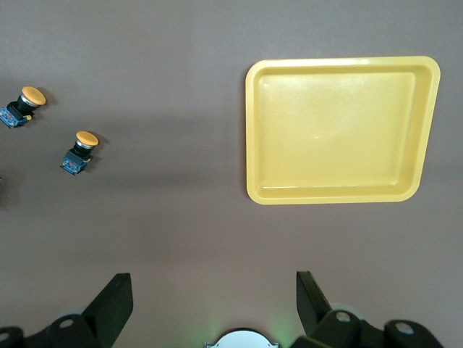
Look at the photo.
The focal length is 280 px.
Left or right: which way does the yellow tray at pixel 338,127 travel to reach the yellow button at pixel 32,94 in this shot?
Left
is a 70 cm opening between the fingers wide enough for the yellow tray at pixel 338,127? Yes or no?
Yes
